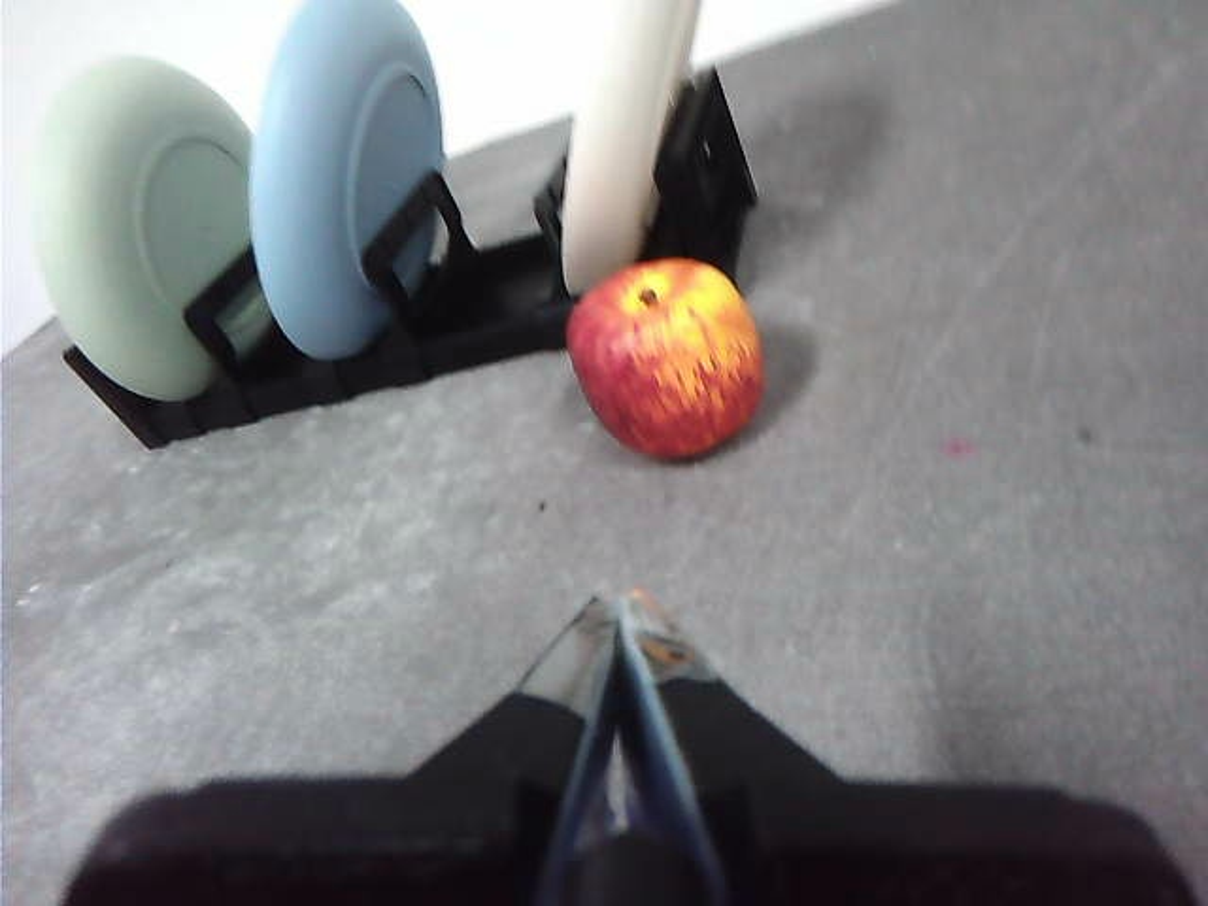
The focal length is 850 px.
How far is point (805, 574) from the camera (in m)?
0.267
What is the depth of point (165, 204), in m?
0.468
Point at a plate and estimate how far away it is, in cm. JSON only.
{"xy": [140, 165], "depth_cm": 44.9}
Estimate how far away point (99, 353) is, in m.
0.449
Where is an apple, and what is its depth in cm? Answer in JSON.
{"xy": [665, 338], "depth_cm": 29.3}
